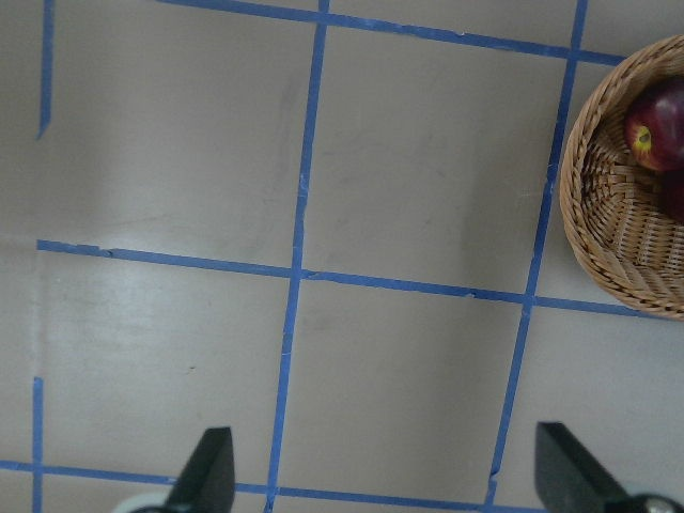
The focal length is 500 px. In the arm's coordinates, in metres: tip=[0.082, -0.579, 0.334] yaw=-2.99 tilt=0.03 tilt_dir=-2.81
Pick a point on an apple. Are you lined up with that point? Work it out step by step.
Apple: pixel (654, 118)
Going straight down, the gripper lands at: (346, 279)
Gap right in the image ≈ 0.260 m
Gap up in the image ≈ 0.139 m
Image right, in the arm's axes = (cos(yaw), sin(yaw)) = (cos(-2.99), sin(-2.99)) = (-0.989, -0.151)
Image up, in the arm's axes = (-sin(yaw), cos(yaw)) = (0.151, -0.989)
Move = gap right × image right + gap up × image up = 0.260 × (-0.989, -0.151) + 0.139 × (0.151, -0.989) = (-0.236, -0.177) m
New position = tip + move = (0.082, -0.579) + (-0.236, -0.177) = (-0.154, -0.756) m
Length of the move = √((-0.236)² + (-0.177)²) = 0.295 m
Lined up (within 0.02 m)? 0.295 ≥ 0.02, so no
